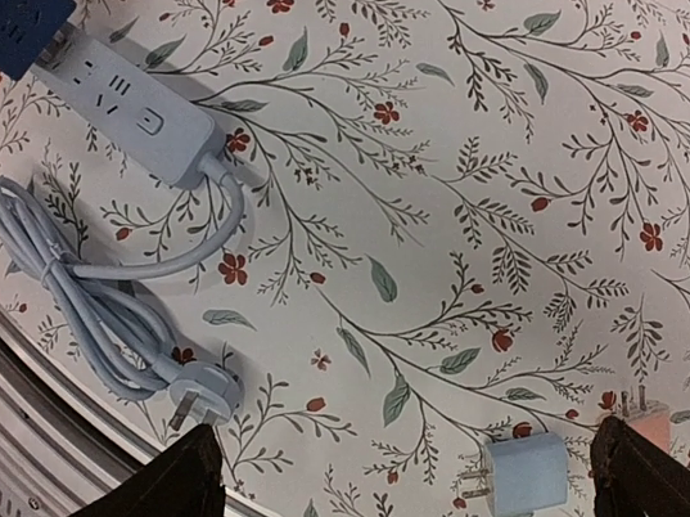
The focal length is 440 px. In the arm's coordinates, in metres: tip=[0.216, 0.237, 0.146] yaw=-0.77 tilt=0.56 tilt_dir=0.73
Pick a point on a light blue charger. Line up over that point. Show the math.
Light blue charger: pixel (526, 476)
Spot straight below the gripper: (394, 358)
Gap right in the image ≈ 0.068 m
Gap up in the image ≈ -0.066 m
Image right, in the arm's axes = (cos(yaw), sin(yaw)) = (cos(-0.77), sin(-0.77)) = (0.718, -0.696)
Image up, in the arm's axes = (-sin(yaw), cos(yaw)) = (0.696, 0.718)
Move = gap right × image right + gap up × image up = 0.068 × (0.718, -0.696) + (-0.066) × (0.696, 0.718) = (0.003, -0.095) m
Target = tip + move = (0.216, 0.237) + (0.003, -0.095) = (0.219, 0.142) m
Length of the move = √(0.003² + (-0.095)²) = 0.095 m
Lined up before the move (within 0.02 m)? 0.095 ≥ 0.02, so no
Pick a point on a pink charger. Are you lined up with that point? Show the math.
Pink charger: pixel (644, 416)
Spot straight below the gripper: (394, 358)
Gap right in the image ≈ 0.143 m
Gap up in the image ≈ -0.044 m
Image right, in the arm's axes = (cos(yaw), sin(yaw)) = (cos(-0.77), sin(-0.77)) = (0.718, -0.696)
Image up, in the arm's axes = (-sin(yaw), cos(yaw)) = (0.696, 0.718)
Move = gap right × image right + gap up × image up = 0.143 × (0.718, -0.696) + (-0.044) × (0.696, 0.718) = (0.072, -0.131) m
Target = tip + move = (0.216, 0.237) + (0.072, -0.131) = (0.288, 0.106) m
Length of the move = √(0.072² + (-0.131)²) = 0.149 m
Lined up (within 0.02 m)? 0.149 ≥ 0.02, so no
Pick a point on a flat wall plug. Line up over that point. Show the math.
Flat wall plug: pixel (201, 403)
Spot straight below the gripper: (394, 358)
Gap right in the image ≈ -0.104 m
Gap up in the image ≈ -0.024 m
Image right, in the arm's axes = (cos(yaw), sin(yaw)) = (cos(-0.77), sin(-0.77)) = (0.718, -0.696)
Image up, in the arm's axes = (-sin(yaw), cos(yaw)) = (0.696, 0.718)
Move = gap right × image right + gap up × image up = -0.104 × (0.718, -0.696) + (-0.024) × (0.696, 0.718) = (-0.091, 0.055) m
Target = tip + move = (0.216, 0.237) + (-0.091, 0.055) = (0.125, 0.292) m
Length of the move = √((-0.091)² + 0.055²) = 0.106 m
Lined up before the move (within 0.02 m)? 0.106 ≥ 0.02, so no
